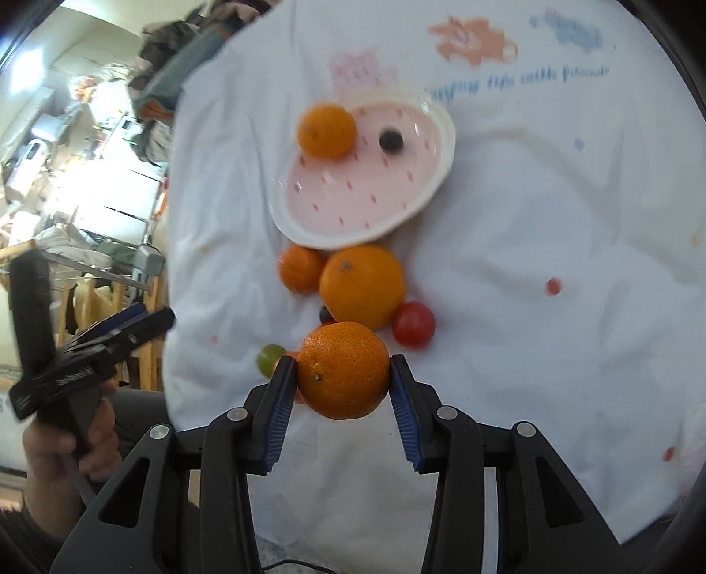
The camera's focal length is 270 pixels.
Suppose scene points in front of the lens get negative z values. Which object's z is the minimum of the two, the big orange at pixel column 362, row 288 or the tangerine at pixel column 343, row 370? -> the big orange
Where should a text box go to avoid covering the white cloth at pixel column 552, row 353, right or left? -> left
In an unaltered print of this photo, which half, left or right, should you tell a friend to check for the part of the white cloth at pixel column 552, row 353? -> right
